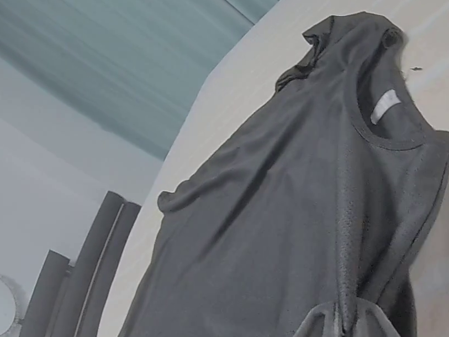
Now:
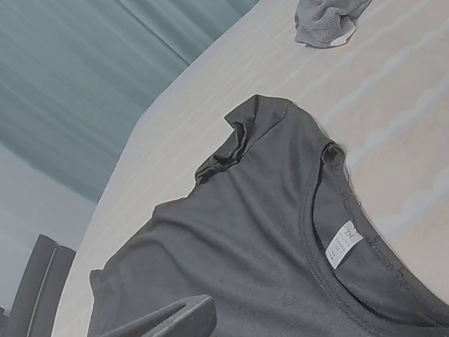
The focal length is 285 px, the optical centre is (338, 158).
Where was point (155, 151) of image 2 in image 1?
[229, 95]
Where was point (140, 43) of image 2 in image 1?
[206, 6]
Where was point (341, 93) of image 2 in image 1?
[441, 1]
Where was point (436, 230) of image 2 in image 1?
out of view
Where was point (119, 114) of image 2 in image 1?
[187, 77]
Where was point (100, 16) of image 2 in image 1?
out of view
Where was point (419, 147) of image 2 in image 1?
out of view
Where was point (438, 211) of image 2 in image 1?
out of view
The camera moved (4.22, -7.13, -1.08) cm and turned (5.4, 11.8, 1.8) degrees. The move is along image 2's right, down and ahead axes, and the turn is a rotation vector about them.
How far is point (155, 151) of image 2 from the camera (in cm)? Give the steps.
Match in image 1: (229, 95)
Lens distortion: too large to triangulate
Depth by eye ≈ 68.3 cm
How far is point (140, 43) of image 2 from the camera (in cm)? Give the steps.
Match in image 1: (206, 6)
Lens distortion: too large to triangulate
Depth by eye ≈ 136.0 cm
